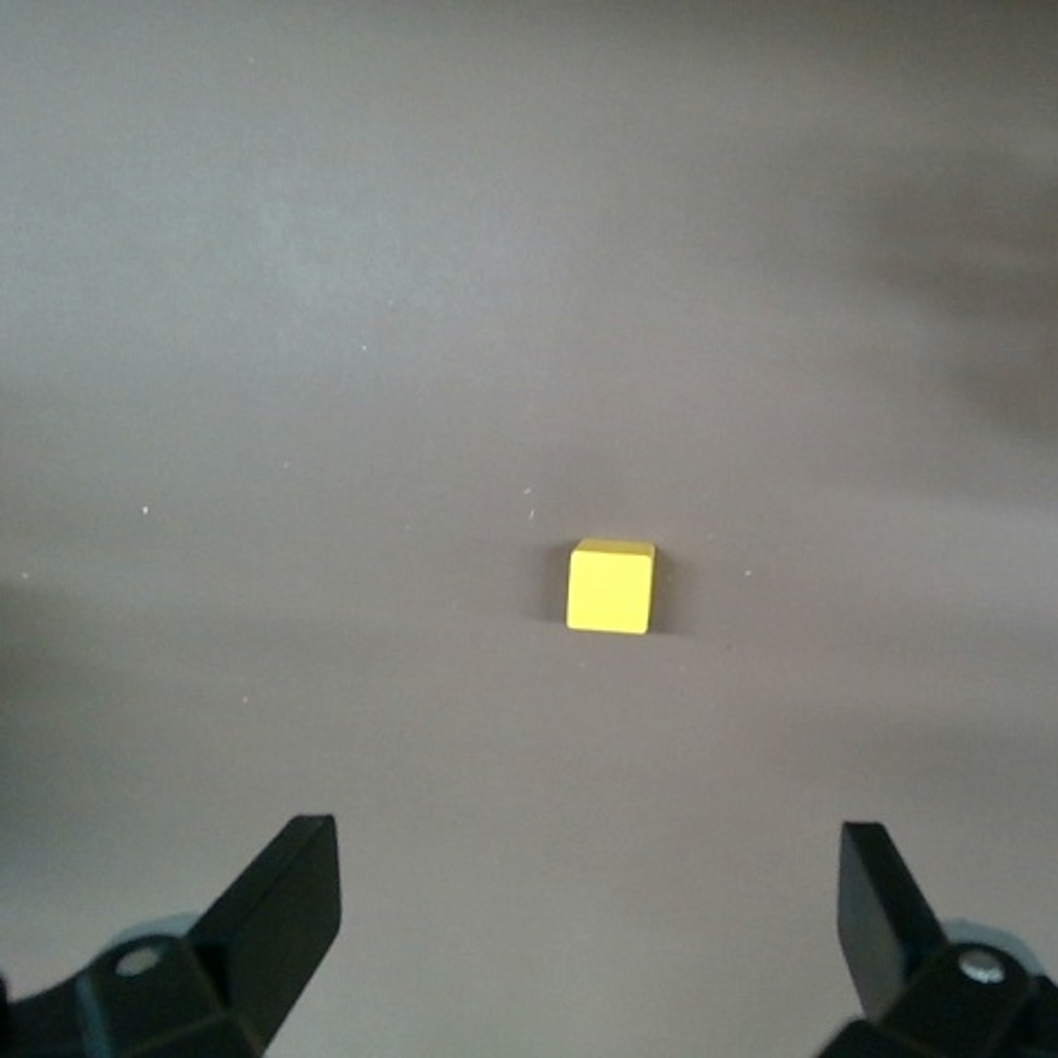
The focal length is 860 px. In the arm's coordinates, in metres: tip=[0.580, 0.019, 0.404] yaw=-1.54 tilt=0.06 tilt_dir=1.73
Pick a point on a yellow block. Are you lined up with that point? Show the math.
Yellow block: at (611, 571)
Going straight down, the gripper lands at: (666, 545)
Offset right in the picture: about -0.032 m
Offset up in the picture: about -0.009 m
Picture right, in the arm's axes = (cos(yaw), sin(yaw)) = (cos(-1.54), sin(-1.54)) = (0.031, -1.000)
Picture up, in the arm's axes = (-sin(yaw), cos(yaw)) = (1.000, 0.031)
Move = offset right * picture right + offset up * picture up = -0.032 * (0.031, -1.000) + (-0.009) * (1.000, 0.031) = (-0.010, 0.032) m
New position = tip + move = (0.580, 0.019) + (-0.010, 0.032) = (0.570, 0.051) m
Length of the move = sqrt((-0.010)^2 + 0.032^2) = 0.034 m
Lined up (within 0.02 m)? 0.034 >= 0.02, so no
